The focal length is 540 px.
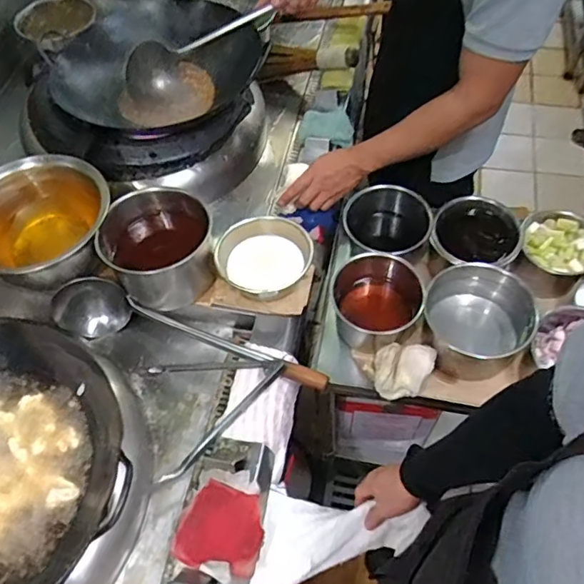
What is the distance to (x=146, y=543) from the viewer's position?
843 mm

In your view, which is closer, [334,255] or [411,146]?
[411,146]

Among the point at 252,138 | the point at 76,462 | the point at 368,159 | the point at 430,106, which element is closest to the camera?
the point at 76,462

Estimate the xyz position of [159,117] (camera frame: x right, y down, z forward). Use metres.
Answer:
(-0.288, -0.380, 1.184)

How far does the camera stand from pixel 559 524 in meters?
0.320

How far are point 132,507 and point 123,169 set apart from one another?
63.5cm

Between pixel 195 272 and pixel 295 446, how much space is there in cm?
78.9

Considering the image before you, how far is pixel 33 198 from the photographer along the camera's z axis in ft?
3.281

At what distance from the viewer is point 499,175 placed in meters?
2.017

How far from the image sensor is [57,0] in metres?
1.340

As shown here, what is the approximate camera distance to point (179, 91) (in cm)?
118.9

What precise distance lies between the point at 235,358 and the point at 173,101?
2.014 feet

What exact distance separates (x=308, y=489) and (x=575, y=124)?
1.729m

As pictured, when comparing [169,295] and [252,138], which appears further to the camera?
[252,138]

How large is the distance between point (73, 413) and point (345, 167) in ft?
2.071

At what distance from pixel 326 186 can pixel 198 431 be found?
19.73 inches

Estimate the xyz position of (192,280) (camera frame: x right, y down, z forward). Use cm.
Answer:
(-17.4, -2.1, 95.0)

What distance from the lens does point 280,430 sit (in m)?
0.874

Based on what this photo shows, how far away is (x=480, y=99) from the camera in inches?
34.31

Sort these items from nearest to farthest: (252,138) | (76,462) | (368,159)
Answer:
(76,462)
(368,159)
(252,138)

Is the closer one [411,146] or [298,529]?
[298,529]

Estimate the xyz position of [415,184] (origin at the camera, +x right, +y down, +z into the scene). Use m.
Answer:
(0.260, -0.226, 1.144)

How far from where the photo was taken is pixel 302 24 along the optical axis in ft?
4.558
